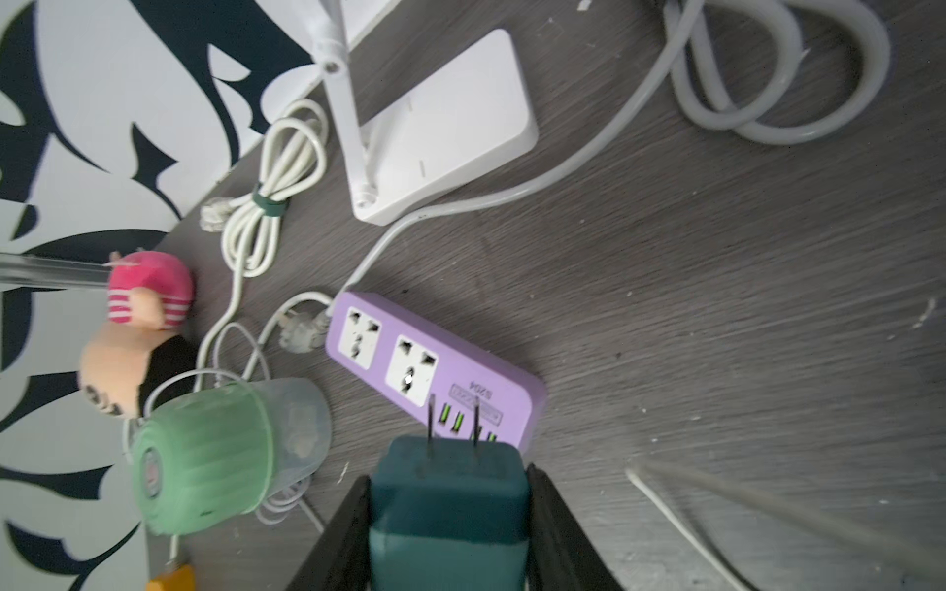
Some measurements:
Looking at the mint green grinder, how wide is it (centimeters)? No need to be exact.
8

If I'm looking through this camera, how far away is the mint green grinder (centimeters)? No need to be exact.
21

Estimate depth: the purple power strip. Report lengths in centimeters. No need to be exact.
22

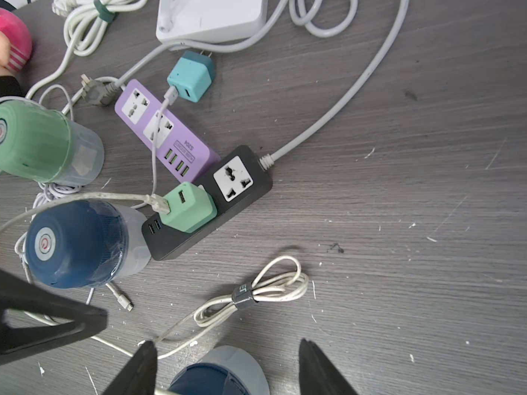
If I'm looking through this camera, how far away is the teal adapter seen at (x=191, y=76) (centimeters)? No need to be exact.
29

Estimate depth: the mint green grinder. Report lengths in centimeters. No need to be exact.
28

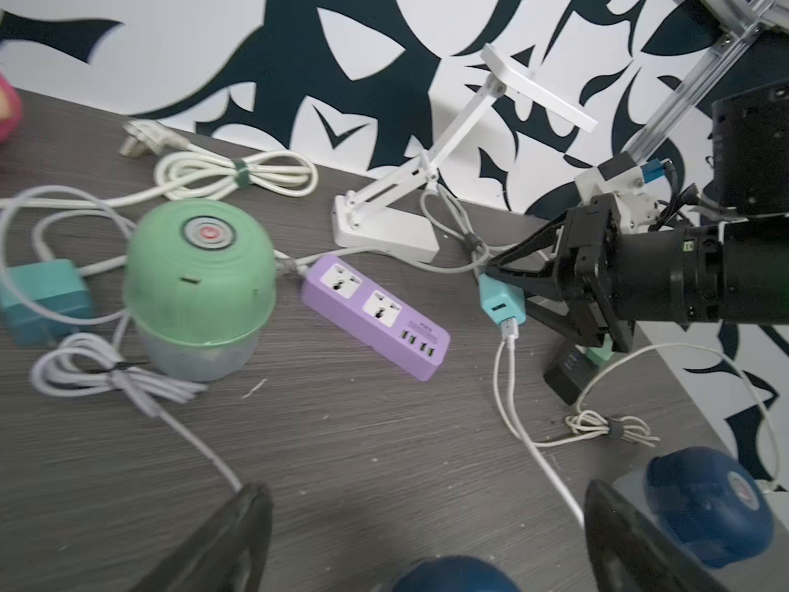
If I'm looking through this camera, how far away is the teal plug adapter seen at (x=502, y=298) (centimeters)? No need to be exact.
28

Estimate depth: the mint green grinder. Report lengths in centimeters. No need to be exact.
20

